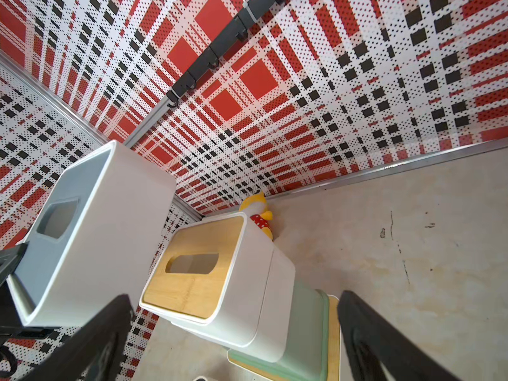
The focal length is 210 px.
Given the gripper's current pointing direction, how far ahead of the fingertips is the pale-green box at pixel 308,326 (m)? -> 0.125 m
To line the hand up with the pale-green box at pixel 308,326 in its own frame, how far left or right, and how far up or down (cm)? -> right: 10.9 cm / down: 20.9 cm
